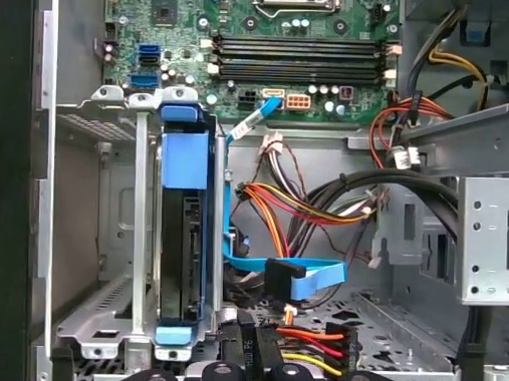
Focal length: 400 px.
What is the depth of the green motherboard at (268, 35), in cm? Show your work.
Physical span ≈ 24.6 cm
Opposite edges: (105, 35), (399, 35)
Apparent span = 399 − 105 = 294 px
Depth = focal length × physical span ÷ apparent span = 400 × 24.6 ÷ 294 = 33.5 cm
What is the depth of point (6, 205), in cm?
17.4
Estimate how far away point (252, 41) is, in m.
0.329
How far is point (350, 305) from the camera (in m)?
0.330
